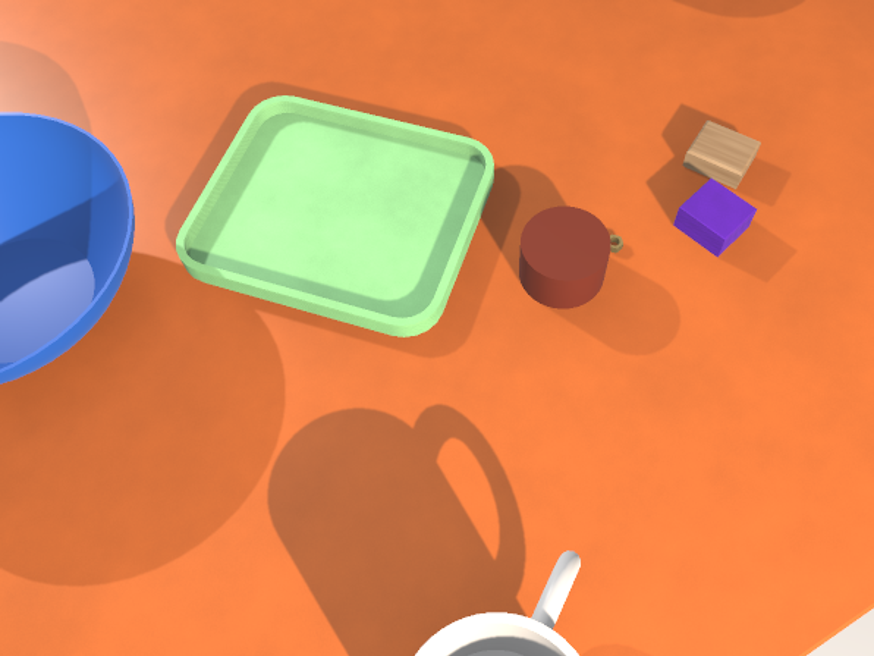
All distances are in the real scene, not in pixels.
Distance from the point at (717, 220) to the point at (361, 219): 21.9 cm
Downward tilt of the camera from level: 61°
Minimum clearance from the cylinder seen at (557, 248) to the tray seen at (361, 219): 3.4 cm
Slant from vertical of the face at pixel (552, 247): 90°
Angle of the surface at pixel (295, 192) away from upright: 90°
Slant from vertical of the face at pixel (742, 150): 89°
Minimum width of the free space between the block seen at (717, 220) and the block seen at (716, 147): 1.5 cm
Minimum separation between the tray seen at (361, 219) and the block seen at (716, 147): 12.3 cm
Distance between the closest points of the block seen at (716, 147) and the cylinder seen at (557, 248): 8.9 cm
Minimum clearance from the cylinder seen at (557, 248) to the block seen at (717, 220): 5.3 cm
